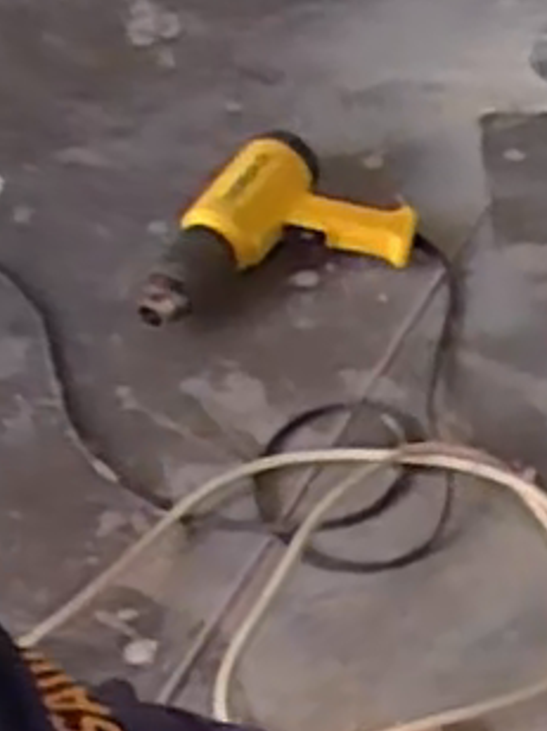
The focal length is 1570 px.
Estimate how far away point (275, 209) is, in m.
1.40
